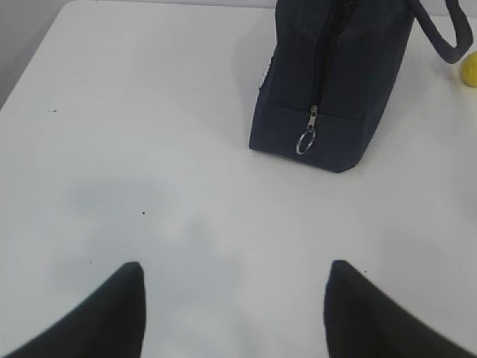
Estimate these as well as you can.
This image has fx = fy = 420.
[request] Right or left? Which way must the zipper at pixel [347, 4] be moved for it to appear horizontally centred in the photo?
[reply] left
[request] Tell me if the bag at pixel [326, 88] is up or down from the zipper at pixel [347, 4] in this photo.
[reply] down
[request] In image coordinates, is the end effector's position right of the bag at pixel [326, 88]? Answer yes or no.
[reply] No
